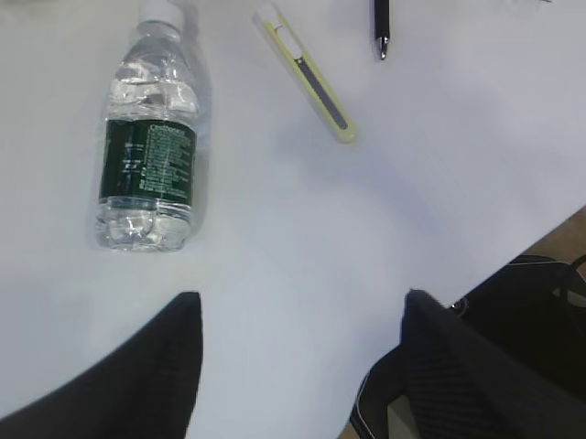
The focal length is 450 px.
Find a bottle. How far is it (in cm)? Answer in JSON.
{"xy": [157, 121], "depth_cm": 29.4}
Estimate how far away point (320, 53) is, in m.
0.36
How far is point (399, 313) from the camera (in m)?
0.32
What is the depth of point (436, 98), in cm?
34.7
